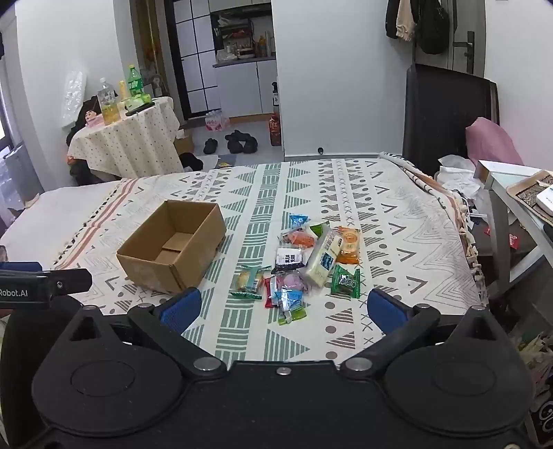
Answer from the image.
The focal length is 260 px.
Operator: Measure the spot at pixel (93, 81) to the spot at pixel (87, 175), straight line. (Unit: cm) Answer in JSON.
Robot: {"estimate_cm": 82.2}
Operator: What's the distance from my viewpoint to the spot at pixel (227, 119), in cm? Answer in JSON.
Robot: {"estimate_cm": 267.3}
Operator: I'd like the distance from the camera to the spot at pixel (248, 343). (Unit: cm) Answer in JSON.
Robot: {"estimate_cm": 38.9}
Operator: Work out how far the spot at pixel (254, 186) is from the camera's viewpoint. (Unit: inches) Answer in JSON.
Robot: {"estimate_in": 31.0}
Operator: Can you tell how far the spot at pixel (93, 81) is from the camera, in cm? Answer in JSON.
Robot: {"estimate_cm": 136.3}
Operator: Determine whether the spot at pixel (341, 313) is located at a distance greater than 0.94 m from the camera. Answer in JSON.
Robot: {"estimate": false}
